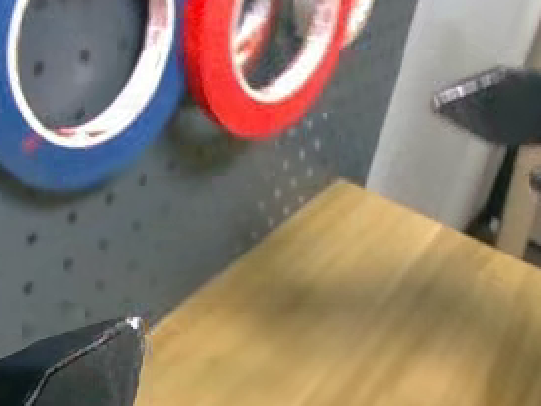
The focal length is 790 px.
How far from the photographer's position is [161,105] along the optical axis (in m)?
0.334

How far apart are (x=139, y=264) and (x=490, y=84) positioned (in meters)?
0.199

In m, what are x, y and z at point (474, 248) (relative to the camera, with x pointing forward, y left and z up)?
(0.612, -0.163, -0.037)

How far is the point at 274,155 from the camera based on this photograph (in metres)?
0.508

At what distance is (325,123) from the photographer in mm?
566

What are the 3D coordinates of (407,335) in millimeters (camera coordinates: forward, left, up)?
(491, -88, -86)

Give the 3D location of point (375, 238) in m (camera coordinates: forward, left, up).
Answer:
(0.588, -0.080, -0.028)

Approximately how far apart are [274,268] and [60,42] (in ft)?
0.877

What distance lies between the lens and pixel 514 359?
495mm

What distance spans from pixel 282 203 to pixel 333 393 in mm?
164

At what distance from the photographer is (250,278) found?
0.509 m

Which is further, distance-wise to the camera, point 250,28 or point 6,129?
point 250,28

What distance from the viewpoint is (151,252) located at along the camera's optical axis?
1.353ft

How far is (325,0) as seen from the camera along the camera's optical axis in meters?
0.410

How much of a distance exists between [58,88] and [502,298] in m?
0.374

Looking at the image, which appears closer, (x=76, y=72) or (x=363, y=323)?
(x=76, y=72)

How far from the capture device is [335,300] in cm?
50.9

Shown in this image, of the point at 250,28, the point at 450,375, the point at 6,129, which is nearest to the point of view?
the point at 6,129

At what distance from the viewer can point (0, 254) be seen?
1.007 feet

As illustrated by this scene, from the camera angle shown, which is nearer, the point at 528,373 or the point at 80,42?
the point at 80,42

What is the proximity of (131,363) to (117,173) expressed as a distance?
0.258 metres

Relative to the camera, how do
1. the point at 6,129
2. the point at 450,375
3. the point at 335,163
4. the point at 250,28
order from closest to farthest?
the point at 6,129 < the point at 250,28 < the point at 450,375 < the point at 335,163

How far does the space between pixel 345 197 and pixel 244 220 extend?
148mm
